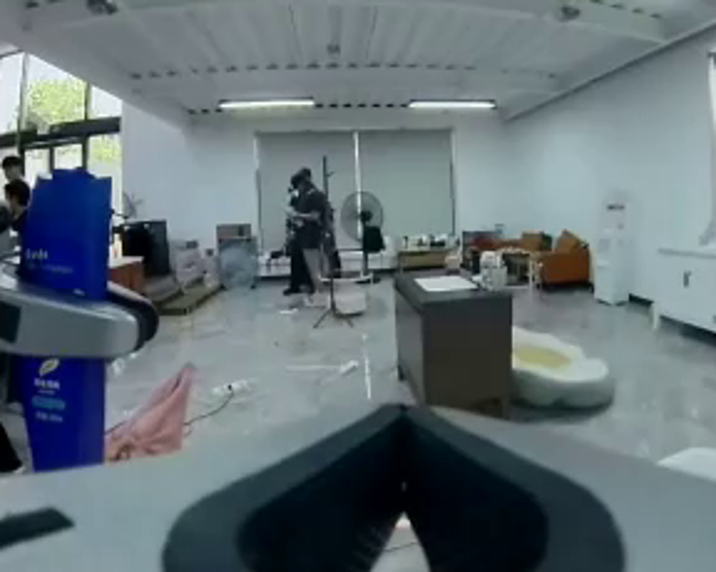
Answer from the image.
**Question:** Looking at this photo, is the point at (239,244) or the point at (252,26) farther from where the picture was taken?
[a] the point at (252,26)
[b] the point at (239,244)
**Answer:** b

**Question:** Depth of the point at (399,93) from the viewer?
[a] 19.24 m
[b] 9.93 m
[c] 5.12 m
[d] 2.64 m
**Answer:** c

**Question:** How far away from the viewer does the point at (85,152) sit?
[a] 6.20 m
[b] 3.29 m
**Answer:** a

